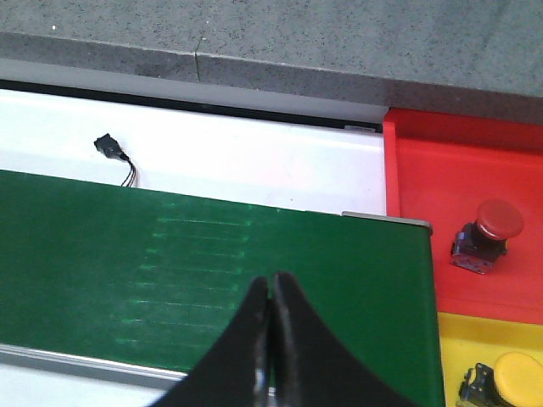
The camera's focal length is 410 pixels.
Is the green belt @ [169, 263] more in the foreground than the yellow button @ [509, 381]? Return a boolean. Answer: false
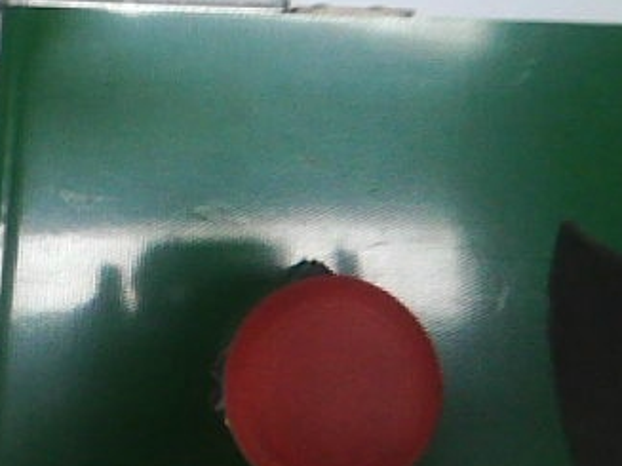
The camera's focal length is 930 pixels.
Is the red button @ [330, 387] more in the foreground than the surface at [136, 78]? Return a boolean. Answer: true
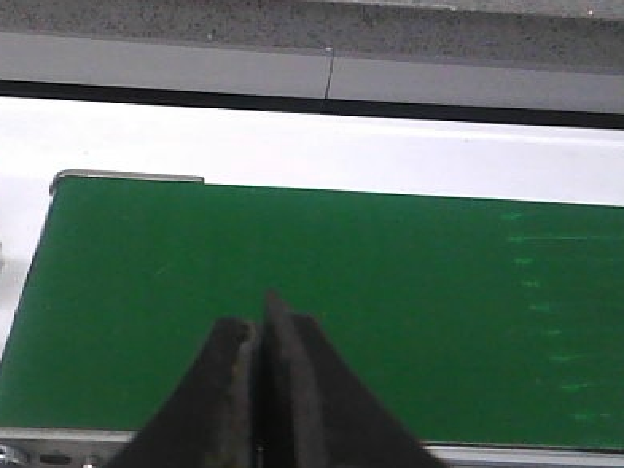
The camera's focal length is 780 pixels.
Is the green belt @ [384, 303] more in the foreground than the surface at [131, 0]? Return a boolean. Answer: true
